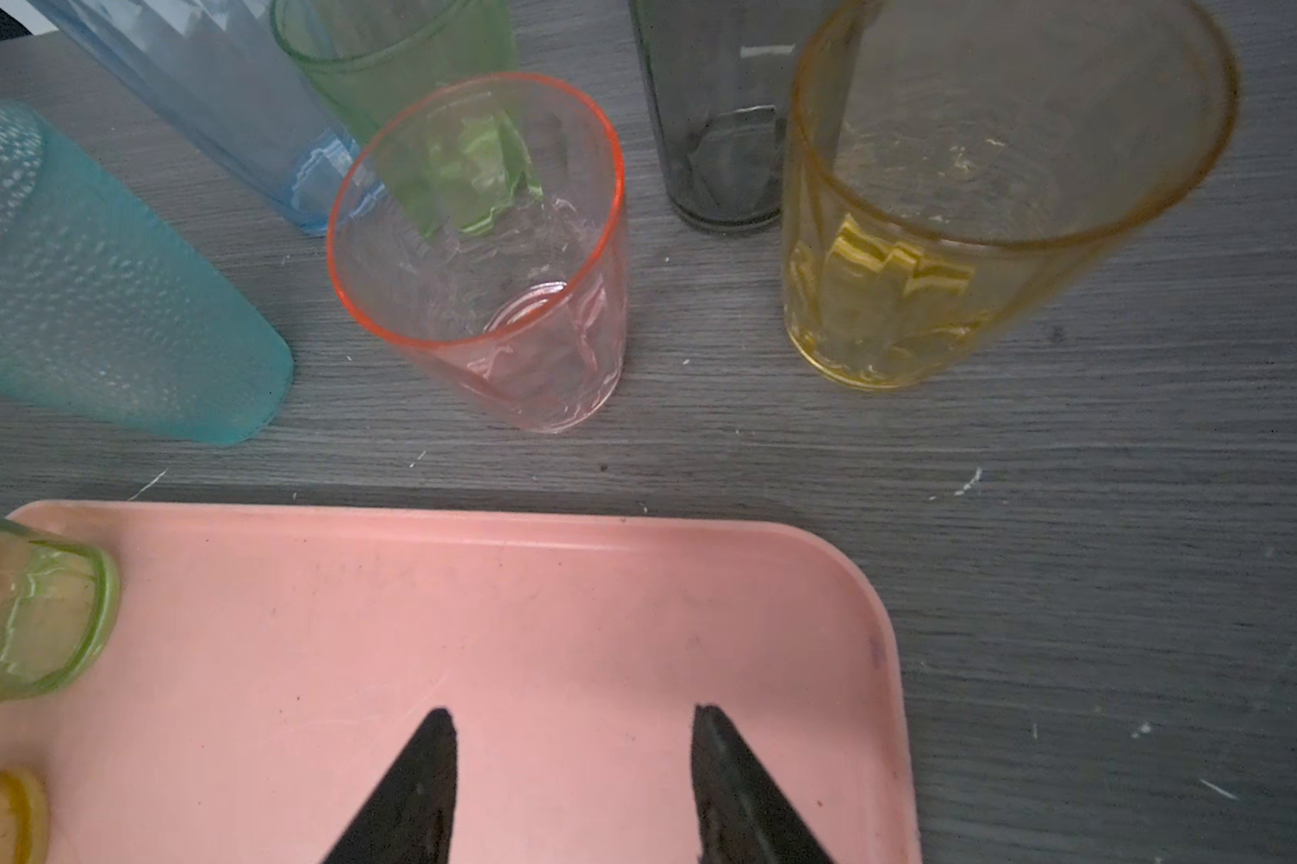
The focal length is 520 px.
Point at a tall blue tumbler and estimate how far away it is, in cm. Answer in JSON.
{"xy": [33, 288], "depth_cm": 14.6}
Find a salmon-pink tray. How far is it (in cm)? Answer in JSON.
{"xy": [308, 623], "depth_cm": 20.5}
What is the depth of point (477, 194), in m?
0.178
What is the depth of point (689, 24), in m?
0.146
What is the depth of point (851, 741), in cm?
15.5
